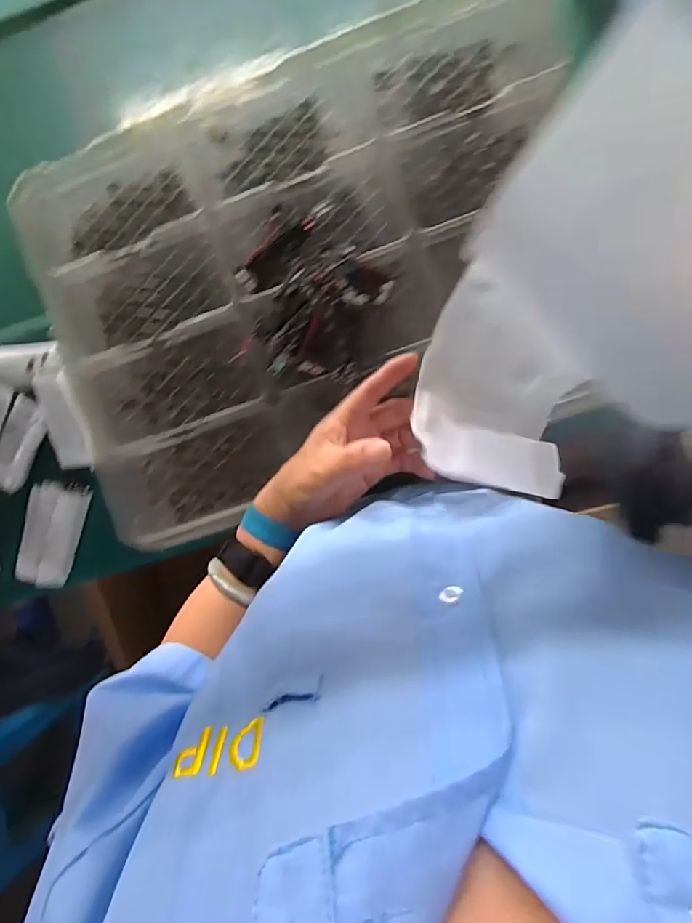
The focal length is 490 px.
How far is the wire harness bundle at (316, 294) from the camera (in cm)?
47.0
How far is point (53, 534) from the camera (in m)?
0.608
